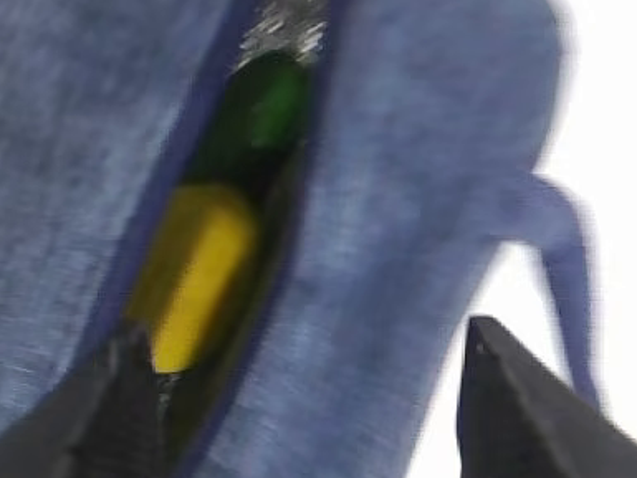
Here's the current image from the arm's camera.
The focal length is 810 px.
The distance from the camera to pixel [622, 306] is 13.6 inches.
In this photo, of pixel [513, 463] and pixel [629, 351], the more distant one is pixel [629, 351].
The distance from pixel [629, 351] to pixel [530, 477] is 11.0 inches.
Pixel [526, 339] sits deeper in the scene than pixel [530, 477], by 10.2 inches.
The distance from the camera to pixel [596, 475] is 3.2 inches.
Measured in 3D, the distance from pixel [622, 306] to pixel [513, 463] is 10.7 inches.
